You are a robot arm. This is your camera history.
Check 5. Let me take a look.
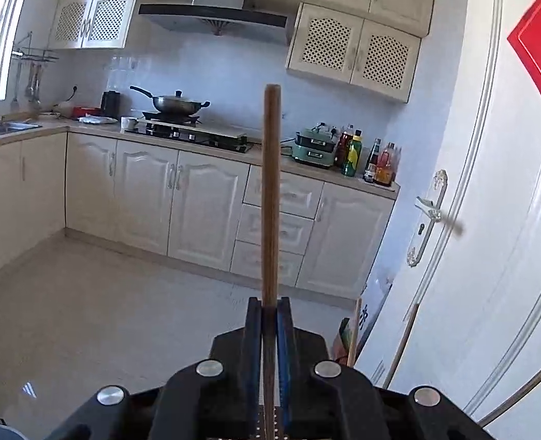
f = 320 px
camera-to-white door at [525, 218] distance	0.40 m
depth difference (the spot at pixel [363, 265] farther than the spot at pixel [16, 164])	0.52 m
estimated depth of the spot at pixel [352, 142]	1.72 m
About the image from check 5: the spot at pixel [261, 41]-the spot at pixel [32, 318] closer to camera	the spot at pixel [32, 318]
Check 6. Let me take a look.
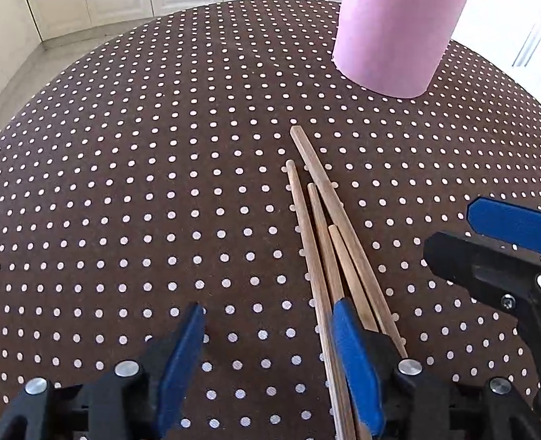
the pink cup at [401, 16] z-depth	0.15 m
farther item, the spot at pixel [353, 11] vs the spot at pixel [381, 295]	the spot at pixel [353, 11]
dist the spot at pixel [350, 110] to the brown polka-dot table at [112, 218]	0.16 m
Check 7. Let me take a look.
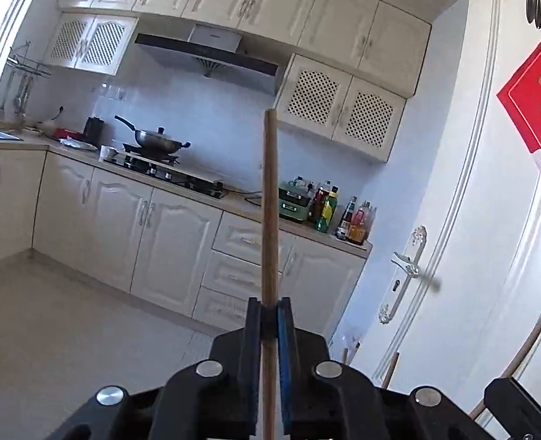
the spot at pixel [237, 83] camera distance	1.92 m
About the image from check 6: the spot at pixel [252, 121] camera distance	0.18 m
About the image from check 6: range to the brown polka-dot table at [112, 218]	0.15 m
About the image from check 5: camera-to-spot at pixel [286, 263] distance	1.80 m
